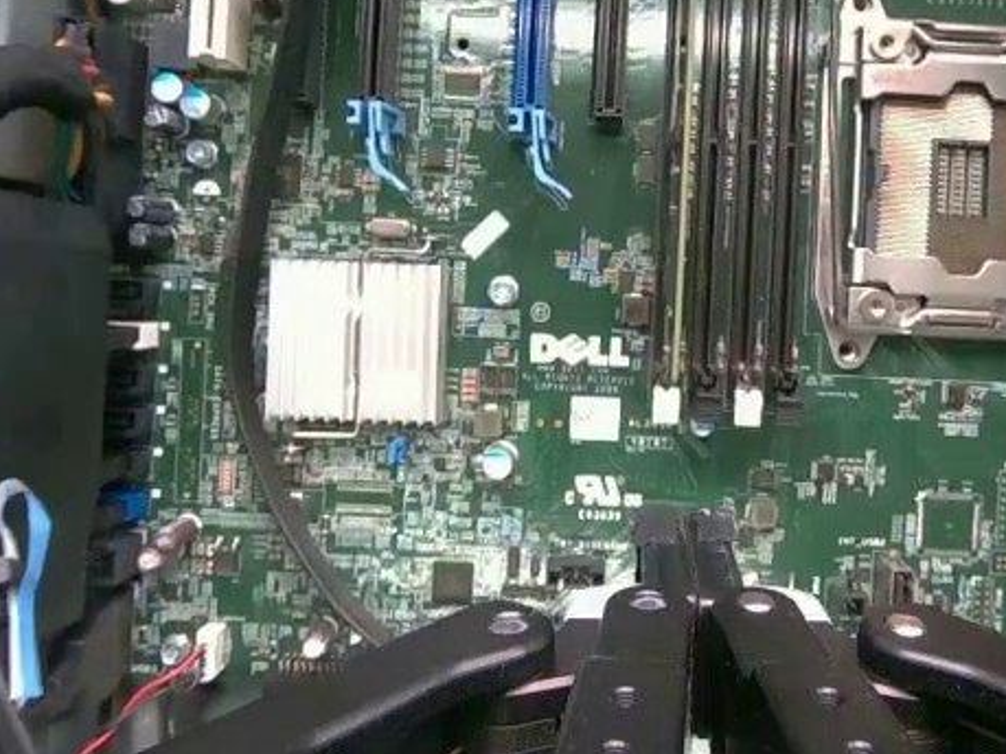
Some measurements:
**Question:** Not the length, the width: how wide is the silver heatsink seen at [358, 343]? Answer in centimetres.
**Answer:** 4.6 centimetres.

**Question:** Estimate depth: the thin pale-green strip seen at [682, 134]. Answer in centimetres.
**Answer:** 23.0 centimetres.

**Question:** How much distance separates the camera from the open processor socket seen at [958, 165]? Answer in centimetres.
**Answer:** 23.2 centimetres.

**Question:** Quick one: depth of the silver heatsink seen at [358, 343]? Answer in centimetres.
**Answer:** 22.4 centimetres.

